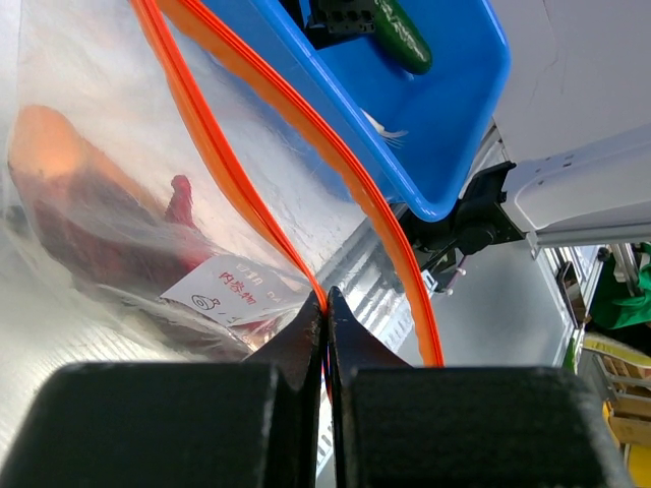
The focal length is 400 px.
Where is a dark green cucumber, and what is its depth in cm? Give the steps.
Pixel: (397, 35)
Endpoints: (384, 48), (414, 26)
Size in pixels = √((414 − 384)² + (48 − 26)²) = 37 px
True size ≈ 4.8 cm
Depth = focal length × true size ÷ size in pixels = 400 × 4.8 ÷ 37 = 51.9 cm
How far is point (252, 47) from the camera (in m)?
0.332
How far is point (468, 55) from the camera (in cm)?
52.2
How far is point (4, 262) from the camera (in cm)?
26.6
